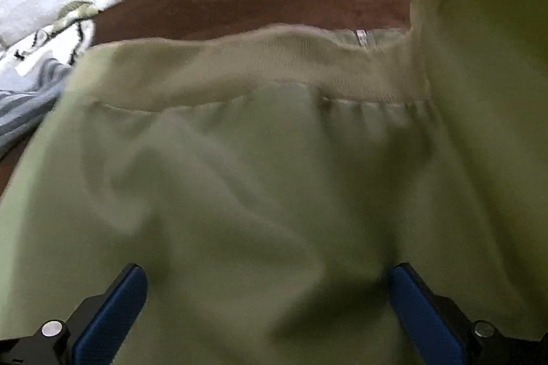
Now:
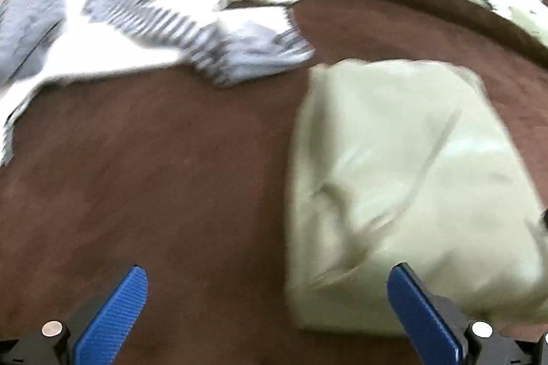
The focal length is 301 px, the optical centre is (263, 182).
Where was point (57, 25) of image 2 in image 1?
out of view
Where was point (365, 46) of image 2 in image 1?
[183, 19]
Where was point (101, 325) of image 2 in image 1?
on the gripper
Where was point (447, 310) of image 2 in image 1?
on the gripper
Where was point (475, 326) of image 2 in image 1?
on the gripper
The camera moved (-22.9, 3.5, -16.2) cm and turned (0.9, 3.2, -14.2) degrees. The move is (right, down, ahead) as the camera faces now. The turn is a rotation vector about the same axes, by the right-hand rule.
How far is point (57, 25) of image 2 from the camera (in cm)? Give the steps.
Match in image 1: out of view, so can't triangulate
Estimated depth ≈ 29.5 cm
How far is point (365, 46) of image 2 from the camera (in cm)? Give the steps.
Match in image 1: (183, 19)
Lens distortion: too large to triangulate
Estimated depth ≈ 45.0 cm
